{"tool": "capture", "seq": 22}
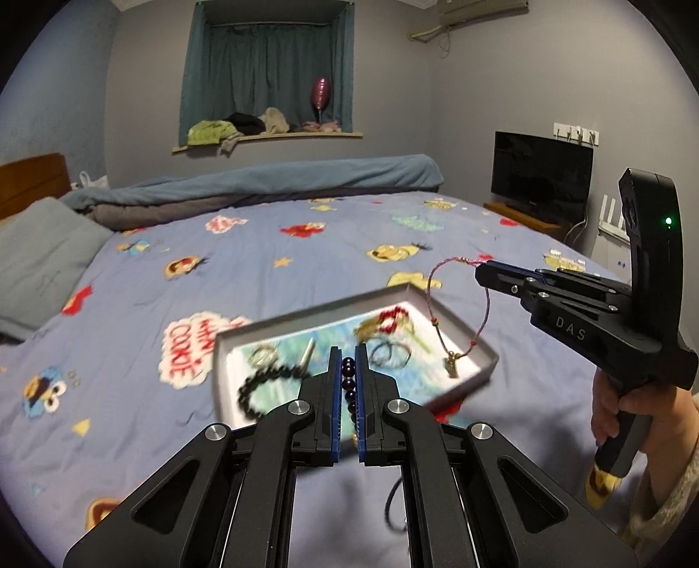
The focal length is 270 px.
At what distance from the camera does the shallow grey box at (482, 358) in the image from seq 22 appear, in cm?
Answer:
28.9 centimetres.
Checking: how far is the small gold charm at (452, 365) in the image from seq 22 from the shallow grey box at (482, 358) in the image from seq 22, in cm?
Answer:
3.9 centimetres.
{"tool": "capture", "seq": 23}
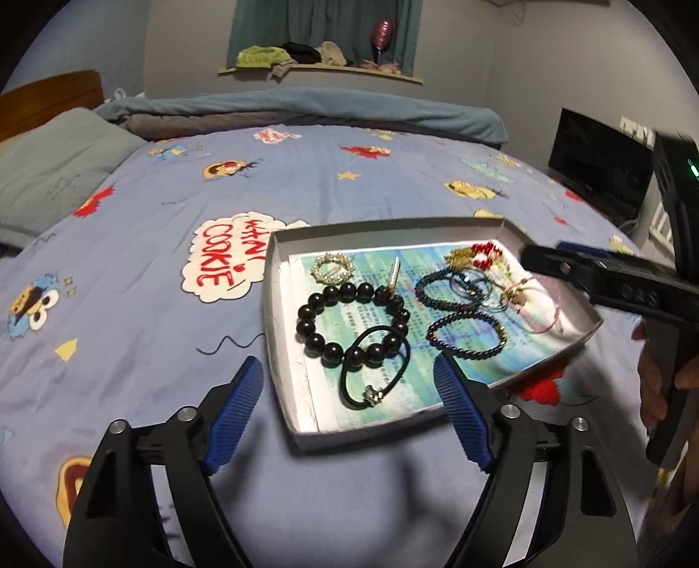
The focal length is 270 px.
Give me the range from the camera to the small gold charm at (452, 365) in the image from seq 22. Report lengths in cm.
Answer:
30.2 centimetres.
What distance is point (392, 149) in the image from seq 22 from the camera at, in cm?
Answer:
227.9 centimetres.
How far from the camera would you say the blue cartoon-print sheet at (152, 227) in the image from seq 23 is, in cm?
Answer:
28.7 centimetres.
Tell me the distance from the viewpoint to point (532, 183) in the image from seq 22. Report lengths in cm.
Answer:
124.2 centimetres.
